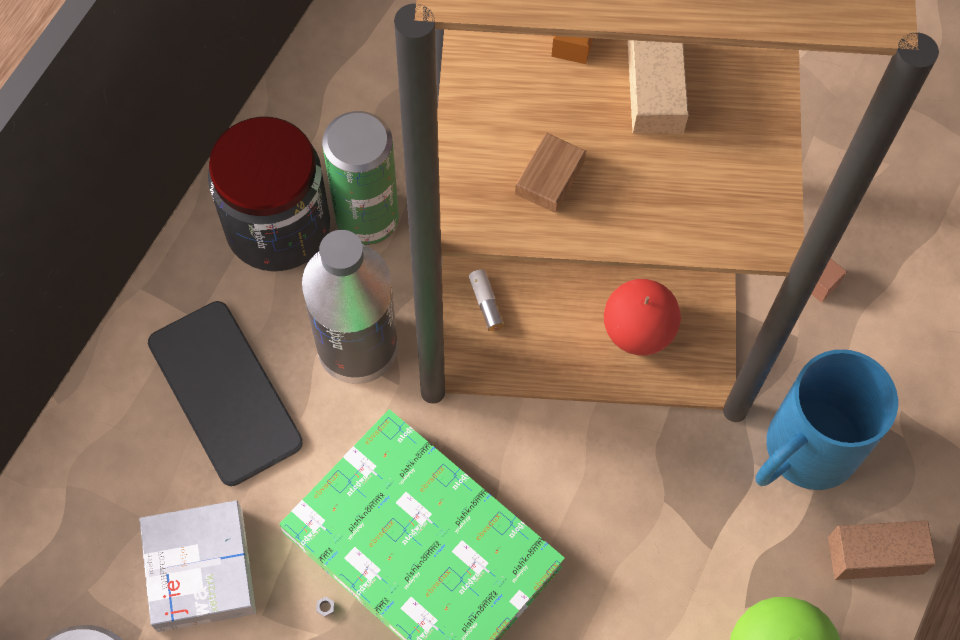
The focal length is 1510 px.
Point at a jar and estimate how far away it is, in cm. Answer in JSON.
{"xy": [269, 193], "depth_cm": 114.1}
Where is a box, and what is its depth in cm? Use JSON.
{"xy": [197, 566], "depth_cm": 111.5}
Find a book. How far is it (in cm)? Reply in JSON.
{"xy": [420, 540], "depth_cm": 112.3}
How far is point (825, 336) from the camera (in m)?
1.223
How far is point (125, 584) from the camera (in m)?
1.138
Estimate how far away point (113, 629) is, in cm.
112.4
